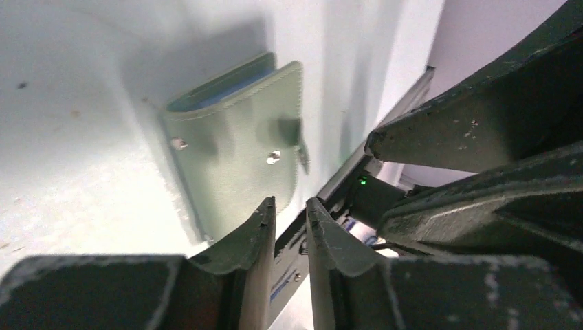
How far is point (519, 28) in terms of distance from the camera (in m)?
0.443

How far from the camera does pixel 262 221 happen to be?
10.8 cm

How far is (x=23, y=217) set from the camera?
99 millimetres

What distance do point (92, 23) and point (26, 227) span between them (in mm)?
73

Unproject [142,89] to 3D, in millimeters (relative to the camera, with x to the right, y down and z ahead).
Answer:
(-59, -30, 116)

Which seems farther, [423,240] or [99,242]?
[99,242]

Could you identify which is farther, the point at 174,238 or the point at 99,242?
the point at 174,238

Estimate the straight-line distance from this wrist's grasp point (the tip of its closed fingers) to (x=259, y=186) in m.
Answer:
0.042

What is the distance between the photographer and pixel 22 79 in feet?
0.279

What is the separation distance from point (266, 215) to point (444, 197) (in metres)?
0.063

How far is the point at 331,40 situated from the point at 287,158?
0.094 m

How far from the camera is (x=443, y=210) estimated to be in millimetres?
92

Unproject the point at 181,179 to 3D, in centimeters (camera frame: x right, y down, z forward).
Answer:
(-5.8, 0.7, 15.1)

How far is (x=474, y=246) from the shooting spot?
10.1 centimetres

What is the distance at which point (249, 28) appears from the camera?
14.8cm

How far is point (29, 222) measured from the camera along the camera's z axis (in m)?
0.101

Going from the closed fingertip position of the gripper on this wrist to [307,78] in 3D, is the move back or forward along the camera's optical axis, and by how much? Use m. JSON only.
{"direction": "forward", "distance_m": 0.063}

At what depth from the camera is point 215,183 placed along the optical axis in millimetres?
154

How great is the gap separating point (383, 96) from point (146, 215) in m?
0.315

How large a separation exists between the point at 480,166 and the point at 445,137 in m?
0.026

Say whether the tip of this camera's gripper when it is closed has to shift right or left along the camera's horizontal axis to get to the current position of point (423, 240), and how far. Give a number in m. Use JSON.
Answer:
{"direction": "right", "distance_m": 0.046}

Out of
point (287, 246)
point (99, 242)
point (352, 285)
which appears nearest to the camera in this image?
point (352, 285)

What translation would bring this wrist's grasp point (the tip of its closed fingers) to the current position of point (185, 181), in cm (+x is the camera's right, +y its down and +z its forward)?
(-5.4, -1.1, 0.3)

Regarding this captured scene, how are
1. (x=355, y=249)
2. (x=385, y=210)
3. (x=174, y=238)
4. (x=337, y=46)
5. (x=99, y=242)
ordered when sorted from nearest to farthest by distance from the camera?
1. (x=355, y=249)
2. (x=99, y=242)
3. (x=174, y=238)
4. (x=337, y=46)
5. (x=385, y=210)

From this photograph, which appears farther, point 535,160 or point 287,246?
point 287,246

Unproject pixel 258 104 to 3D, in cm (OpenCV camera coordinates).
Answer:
(-1.8, -3.2, 15.4)

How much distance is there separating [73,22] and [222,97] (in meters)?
0.065
